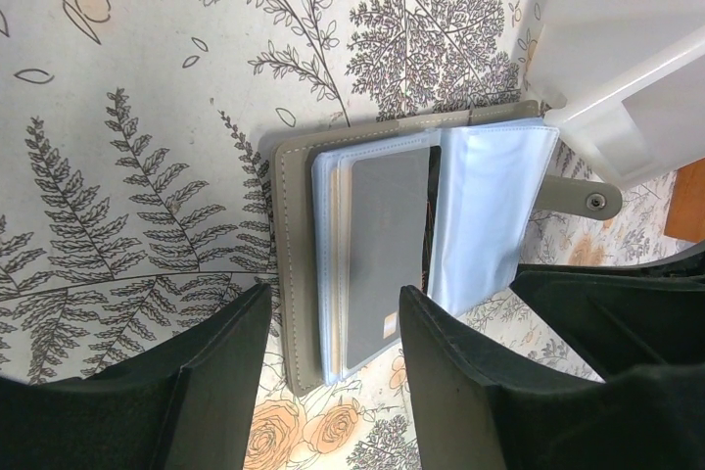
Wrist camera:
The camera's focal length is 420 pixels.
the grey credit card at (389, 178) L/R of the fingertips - right
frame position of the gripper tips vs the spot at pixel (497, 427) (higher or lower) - higher
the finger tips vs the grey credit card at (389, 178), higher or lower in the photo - lower
